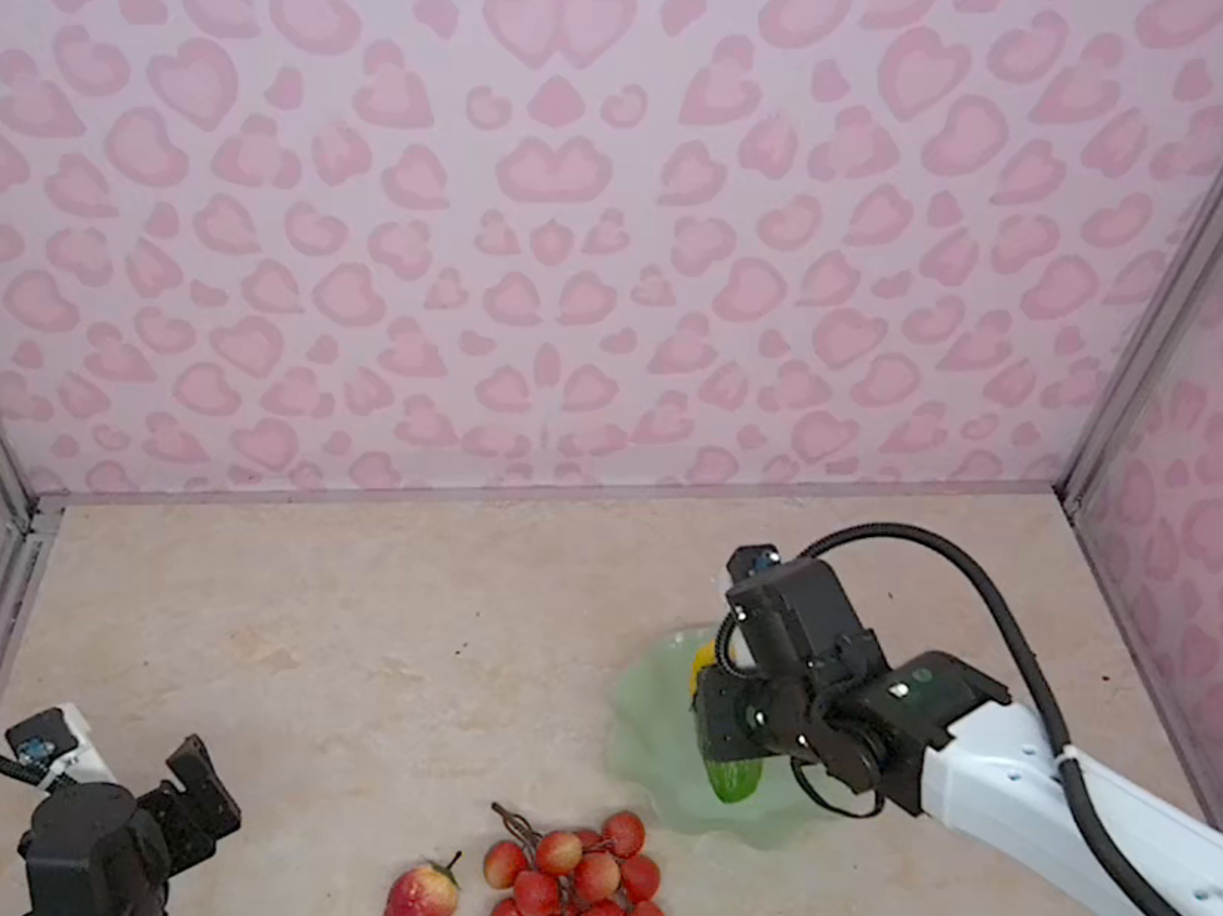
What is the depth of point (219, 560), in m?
1.200
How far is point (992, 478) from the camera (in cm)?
126.6
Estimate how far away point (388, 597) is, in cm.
115.3
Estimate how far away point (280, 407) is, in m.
1.178
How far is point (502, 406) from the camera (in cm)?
118.0
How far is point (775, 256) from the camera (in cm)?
104.8
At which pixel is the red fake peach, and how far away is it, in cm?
(419, 900), 88.9 cm
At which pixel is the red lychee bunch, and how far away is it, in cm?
(560, 893), 89.6 cm
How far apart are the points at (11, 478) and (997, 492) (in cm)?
110.9
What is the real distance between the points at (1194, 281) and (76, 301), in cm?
105.9
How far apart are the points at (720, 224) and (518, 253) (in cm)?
18.8
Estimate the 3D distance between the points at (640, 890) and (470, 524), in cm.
46.2
